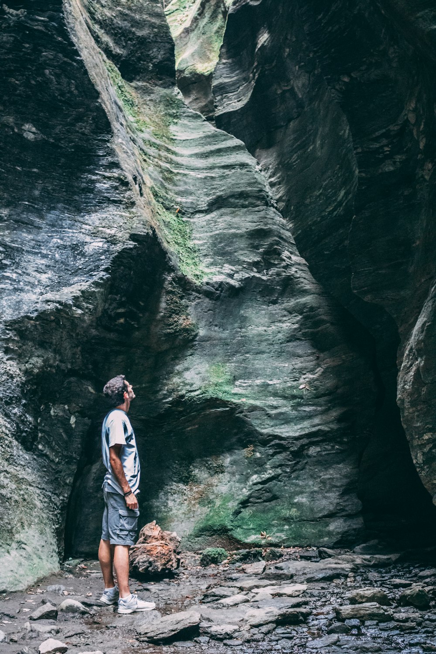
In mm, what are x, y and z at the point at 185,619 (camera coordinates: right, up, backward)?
(-199, -1817, -3248)

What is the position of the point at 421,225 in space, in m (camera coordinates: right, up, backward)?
(2.20, 1.10, -5.64)

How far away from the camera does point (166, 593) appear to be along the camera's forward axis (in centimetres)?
442

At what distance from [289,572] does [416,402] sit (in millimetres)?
2032

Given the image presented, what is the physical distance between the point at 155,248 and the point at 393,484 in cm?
440

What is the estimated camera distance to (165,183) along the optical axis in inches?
340

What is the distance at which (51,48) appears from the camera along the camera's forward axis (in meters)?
6.21

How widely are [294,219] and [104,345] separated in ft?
13.5

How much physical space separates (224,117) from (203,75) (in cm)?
320

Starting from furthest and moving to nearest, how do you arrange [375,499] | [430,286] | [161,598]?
[375,499] > [430,286] > [161,598]

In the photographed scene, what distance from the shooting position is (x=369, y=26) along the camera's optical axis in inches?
216

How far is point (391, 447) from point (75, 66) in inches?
249

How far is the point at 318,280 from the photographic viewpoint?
26.4ft

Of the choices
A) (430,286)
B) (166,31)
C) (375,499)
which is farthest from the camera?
(166,31)

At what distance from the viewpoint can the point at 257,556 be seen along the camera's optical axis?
552 centimetres

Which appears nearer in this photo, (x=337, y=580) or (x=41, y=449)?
(x=337, y=580)

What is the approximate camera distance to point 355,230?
20.9 ft

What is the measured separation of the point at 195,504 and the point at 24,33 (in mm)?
5858

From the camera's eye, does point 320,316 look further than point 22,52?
Yes

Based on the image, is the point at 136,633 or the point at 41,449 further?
the point at 41,449

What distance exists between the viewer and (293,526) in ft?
19.4

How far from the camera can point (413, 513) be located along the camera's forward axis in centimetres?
664

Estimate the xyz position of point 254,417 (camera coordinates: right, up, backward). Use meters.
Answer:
(0.46, -1.15, -6.62)
